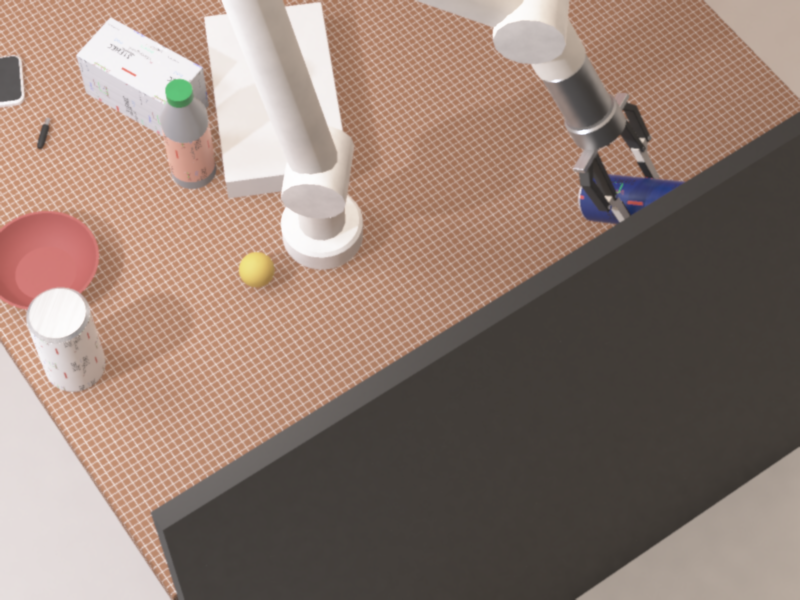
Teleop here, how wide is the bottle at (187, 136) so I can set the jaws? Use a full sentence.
The span of the bottle at (187, 136) from edge to edge is 5 cm.

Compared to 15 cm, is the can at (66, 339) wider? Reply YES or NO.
NO

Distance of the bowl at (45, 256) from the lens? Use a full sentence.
The distance between the lens and the bowl at (45, 256) is 209 cm.

